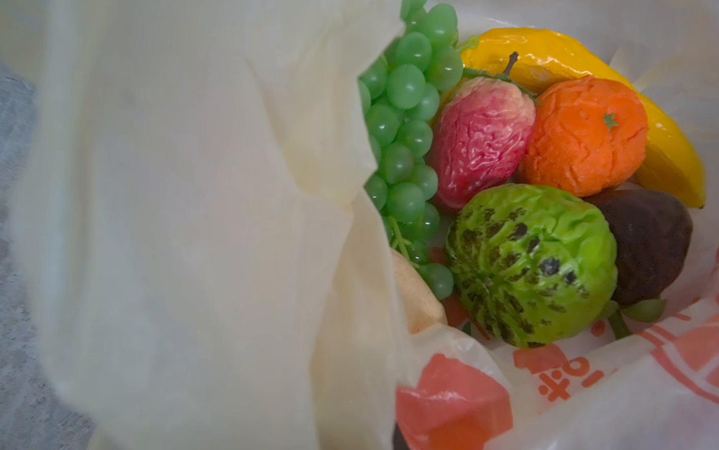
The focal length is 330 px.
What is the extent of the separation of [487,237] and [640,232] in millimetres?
70

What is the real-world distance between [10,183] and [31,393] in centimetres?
9.2

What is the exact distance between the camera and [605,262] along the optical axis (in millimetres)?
135

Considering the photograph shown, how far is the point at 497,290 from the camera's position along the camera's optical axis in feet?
0.47

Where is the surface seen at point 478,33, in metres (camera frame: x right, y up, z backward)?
(0.072, 0.108, -0.206)

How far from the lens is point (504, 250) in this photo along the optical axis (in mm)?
139

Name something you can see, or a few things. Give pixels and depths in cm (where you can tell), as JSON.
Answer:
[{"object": "banana", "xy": [613, 78]}, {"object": "fake fruits", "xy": [530, 263], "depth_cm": 13.5}]

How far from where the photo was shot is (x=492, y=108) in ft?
0.55

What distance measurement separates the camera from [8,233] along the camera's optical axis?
0.15 meters

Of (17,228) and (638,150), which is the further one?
(638,150)

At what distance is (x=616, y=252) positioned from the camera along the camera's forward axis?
147 millimetres

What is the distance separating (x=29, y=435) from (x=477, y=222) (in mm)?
209

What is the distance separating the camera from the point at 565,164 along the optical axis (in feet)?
0.53

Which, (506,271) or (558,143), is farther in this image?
(558,143)

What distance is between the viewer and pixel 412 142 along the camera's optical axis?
163 mm

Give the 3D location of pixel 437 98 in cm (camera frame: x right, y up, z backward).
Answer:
(3.8, 5.8, -16.8)

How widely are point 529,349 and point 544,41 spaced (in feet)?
0.49
